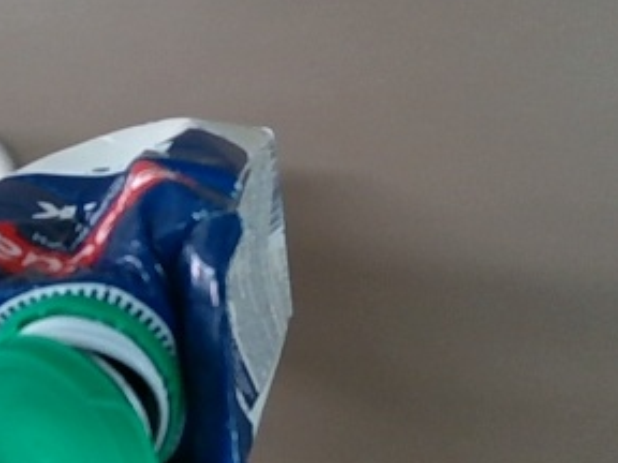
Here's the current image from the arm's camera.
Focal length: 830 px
Out of pixel (1, 43) and pixel (13, 251), which is closer in?

pixel (13, 251)

How far is pixel (509, 22) from where the picture was taken in centimeters? Digits only.

41

When you look at this picture and think about how far things are from the camera, which would you say is nearer, pixel (359, 440) or pixel (1, 296)?

pixel (1, 296)

How far is pixel (177, 26) from where the picture was taken in centimeters? Digits only.

39

Give me the depth of pixel (297, 91). Use centimeters. Digits only.

41

